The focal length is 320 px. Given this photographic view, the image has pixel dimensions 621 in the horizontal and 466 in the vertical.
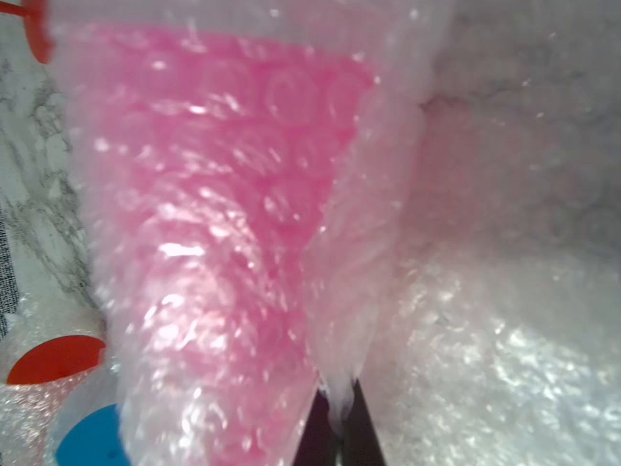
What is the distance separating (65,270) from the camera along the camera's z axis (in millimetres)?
394

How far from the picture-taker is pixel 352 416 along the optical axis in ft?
0.254

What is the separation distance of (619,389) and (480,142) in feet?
0.274

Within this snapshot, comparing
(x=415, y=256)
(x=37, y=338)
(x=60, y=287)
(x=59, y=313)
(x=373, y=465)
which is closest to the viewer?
(x=373, y=465)

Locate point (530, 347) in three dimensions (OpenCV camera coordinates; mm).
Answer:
(76, 37, 107)

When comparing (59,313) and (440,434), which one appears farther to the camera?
(59,313)

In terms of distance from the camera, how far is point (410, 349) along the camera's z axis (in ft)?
0.447

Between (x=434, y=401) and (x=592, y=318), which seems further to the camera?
(x=434, y=401)

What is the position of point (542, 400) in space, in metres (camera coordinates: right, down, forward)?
(0.081, 0.054, 0.108)

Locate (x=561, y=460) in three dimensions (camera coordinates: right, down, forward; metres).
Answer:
(0.088, 0.074, 0.108)

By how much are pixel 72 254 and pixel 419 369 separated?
1.237ft

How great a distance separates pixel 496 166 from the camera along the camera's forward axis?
0.101m

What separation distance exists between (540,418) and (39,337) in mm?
391

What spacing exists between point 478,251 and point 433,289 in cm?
2.3

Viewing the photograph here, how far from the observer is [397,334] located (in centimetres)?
13.9

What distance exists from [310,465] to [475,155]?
0.096 m

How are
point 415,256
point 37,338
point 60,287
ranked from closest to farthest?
point 415,256 < point 37,338 < point 60,287

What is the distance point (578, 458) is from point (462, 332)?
0.051m

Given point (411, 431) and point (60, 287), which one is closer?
point (411, 431)

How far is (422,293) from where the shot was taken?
127mm

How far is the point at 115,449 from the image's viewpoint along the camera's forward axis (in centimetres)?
25.8

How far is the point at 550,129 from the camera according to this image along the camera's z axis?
0.090 meters

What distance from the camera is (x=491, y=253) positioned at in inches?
4.25
